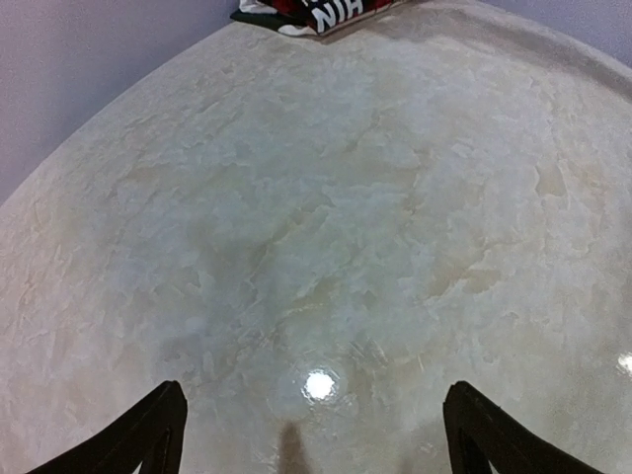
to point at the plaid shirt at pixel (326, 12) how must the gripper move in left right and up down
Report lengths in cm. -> Right by 1.3 cm and up by 18.0 cm.
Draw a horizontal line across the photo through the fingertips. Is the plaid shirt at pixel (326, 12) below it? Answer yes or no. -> No.
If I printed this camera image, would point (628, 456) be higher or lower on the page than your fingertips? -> Lower.
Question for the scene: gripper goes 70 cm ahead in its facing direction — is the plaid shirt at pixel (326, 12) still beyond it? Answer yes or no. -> No.
